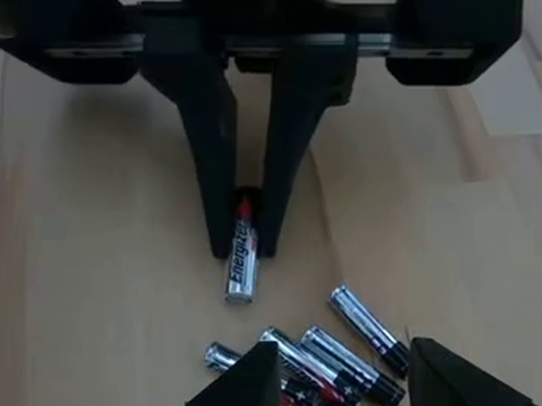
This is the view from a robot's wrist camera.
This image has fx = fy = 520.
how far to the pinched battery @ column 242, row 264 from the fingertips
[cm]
10.1
